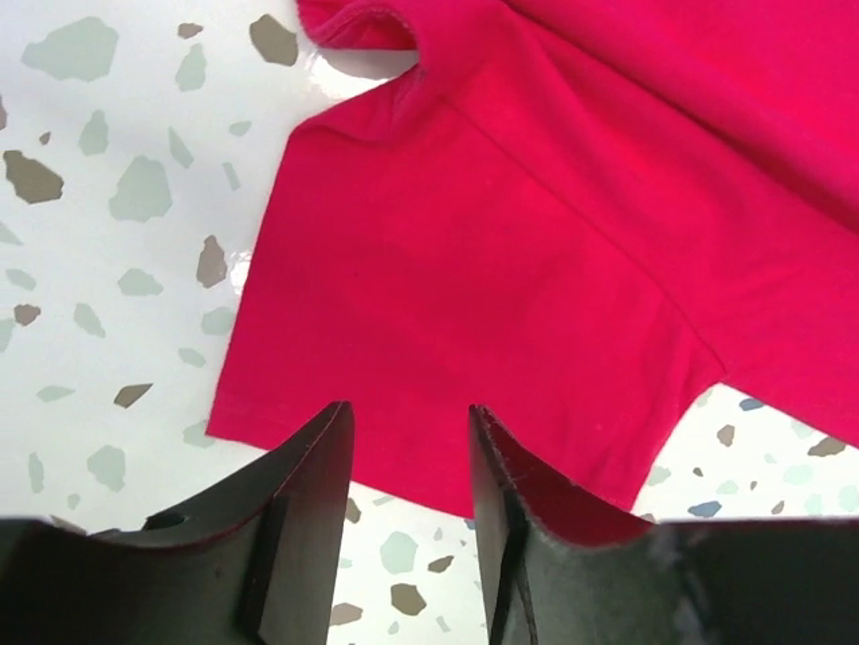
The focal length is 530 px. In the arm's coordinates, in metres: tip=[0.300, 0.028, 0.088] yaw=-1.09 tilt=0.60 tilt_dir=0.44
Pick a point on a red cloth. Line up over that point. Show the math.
Red cloth: pixel (588, 221)
Spot straight below the gripper: (411, 341)
Gap right in the image ≈ 0.072 m
Gap up in the image ≈ 0.051 m
Image right, in the arm's axes = (cos(yaw), sin(yaw)) = (cos(-1.09), sin(-1.09)) = (0.462, -0.887)
Image up, in the arm's axes = (-sin(yaw), cos(yaw)) = (0.887, 0.462)
Move = gap right × image right + gap up × image up = 0.072 × (0.462, -0.887) + 0.051 × (0.887, 0.462) = (0.079, -0.040) m
Target = tip + move = (0.300, 0.028) + (0.079, -0.040) = (0.379, -0.012) m
Length of the move = √(0.079² + (-0.040)²) = 0.089 m
Lined up already (within 0.02 m)? 0.089 ≥ 0.02, so no
